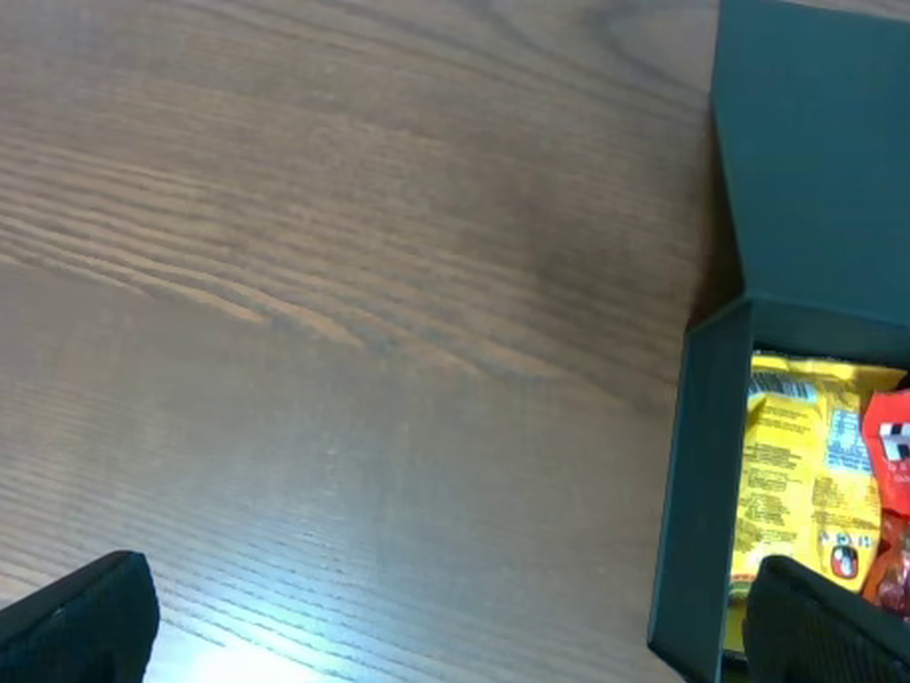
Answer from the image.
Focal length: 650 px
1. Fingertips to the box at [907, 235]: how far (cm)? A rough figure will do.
36 centimeters
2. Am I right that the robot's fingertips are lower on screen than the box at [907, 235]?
yes
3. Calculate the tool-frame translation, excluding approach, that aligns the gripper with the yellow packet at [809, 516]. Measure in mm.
right 187 millimeters; down 146 millimeters
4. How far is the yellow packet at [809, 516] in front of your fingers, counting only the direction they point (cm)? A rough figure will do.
19 centimeters
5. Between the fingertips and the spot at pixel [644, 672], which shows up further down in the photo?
the spot at pixel [644, 672]
